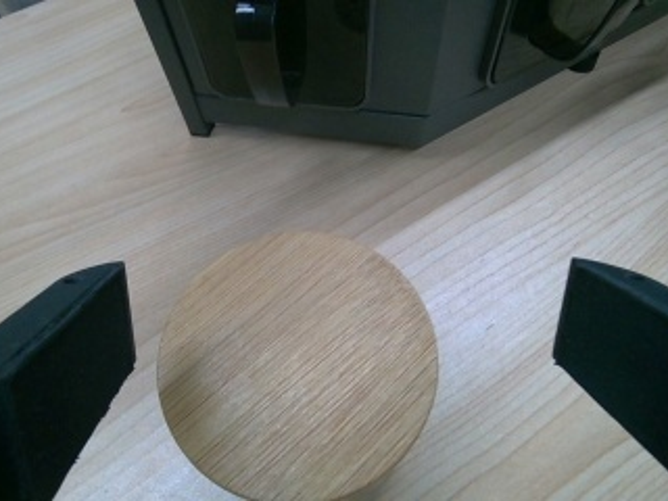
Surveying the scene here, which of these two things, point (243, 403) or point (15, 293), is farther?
point (15, 293)

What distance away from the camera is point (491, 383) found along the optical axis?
0.18 metres

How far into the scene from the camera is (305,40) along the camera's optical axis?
7.35 inches

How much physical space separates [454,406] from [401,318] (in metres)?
0.09

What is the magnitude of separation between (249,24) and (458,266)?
0.14 m

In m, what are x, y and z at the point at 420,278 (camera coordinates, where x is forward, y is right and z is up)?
(0.210, 0.039, -0.013)

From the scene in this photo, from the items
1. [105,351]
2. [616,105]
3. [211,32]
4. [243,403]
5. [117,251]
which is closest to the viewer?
[105,351]

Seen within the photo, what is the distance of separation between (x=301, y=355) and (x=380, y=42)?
14.2 centimetres

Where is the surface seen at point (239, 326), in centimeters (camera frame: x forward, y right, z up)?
(10.7, -2.3, -1.8)

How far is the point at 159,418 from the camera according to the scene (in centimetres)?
17.6

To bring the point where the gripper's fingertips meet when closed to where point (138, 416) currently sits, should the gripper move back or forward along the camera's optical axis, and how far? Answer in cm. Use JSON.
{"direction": "forward", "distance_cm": 6.4}

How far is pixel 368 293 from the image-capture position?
111mm

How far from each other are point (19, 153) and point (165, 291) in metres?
0.15

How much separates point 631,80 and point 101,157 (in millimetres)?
317

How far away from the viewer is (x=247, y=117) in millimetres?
248

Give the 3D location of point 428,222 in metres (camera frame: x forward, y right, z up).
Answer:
(0.228, 0.046, 0.014)

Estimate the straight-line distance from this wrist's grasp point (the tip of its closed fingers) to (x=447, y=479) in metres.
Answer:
0.10

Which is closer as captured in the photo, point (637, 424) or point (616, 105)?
point (637, 424)

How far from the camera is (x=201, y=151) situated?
25.7 centimetres

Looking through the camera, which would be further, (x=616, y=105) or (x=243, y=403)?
(x=616, y=105)

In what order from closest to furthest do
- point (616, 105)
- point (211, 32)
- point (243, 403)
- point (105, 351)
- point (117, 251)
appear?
point (105, 351), point (243, 403), point (211, 32), point (117, 251), point (616, 105)

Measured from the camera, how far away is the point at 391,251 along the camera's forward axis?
0.717 feet

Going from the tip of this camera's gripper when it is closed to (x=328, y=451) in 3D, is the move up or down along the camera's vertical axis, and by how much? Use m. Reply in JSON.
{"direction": "down", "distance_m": 0.035}

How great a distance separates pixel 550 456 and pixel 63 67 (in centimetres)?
37.1

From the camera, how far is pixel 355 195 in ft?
0.78

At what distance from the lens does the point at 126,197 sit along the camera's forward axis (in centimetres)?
24.0

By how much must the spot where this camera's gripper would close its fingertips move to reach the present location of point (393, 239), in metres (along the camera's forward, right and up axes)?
(0.109, 0.028, 0.012)
